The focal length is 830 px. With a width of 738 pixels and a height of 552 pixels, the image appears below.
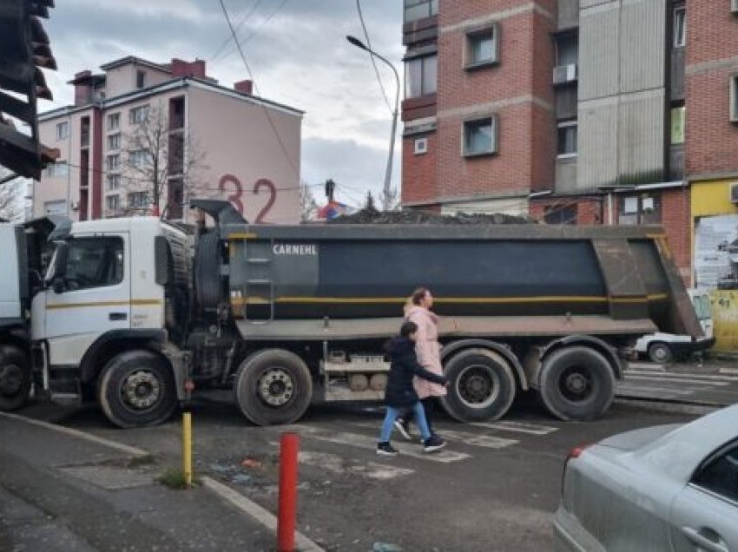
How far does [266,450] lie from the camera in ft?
29.9

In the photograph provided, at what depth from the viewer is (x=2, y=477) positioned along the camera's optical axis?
301 inches

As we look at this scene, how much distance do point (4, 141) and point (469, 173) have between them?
58.1 ft

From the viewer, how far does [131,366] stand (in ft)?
34.6

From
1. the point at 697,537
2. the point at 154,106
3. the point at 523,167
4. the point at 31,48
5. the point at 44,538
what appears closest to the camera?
the point at 697,537

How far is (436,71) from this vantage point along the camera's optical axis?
27703 millimetres

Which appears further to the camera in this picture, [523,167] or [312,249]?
[523,167]

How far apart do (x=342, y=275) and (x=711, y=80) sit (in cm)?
1460

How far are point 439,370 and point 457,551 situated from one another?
398 centimetres

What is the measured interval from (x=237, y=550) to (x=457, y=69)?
22.7 metres

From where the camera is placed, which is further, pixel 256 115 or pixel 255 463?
pixel 256 115

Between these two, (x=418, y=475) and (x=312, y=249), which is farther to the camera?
(x=312, y=249)

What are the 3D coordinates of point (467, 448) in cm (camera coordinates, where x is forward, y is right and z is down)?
(932, 110, 193)

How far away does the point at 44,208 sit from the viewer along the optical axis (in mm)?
74750

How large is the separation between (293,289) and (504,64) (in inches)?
656

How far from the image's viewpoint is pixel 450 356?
11.1m

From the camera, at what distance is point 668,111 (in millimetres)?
22562

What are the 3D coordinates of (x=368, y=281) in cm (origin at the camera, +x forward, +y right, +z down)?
(1094, -1, 7)

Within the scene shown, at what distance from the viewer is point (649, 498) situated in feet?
10.5

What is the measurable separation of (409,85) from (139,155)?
108 ft

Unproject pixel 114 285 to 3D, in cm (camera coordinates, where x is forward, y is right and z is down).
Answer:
(1069, -328, 12)

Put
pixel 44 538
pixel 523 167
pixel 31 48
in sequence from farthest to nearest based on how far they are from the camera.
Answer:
pixel 523 167
pixel 31 48
pixel 44 538

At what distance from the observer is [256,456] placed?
876cm
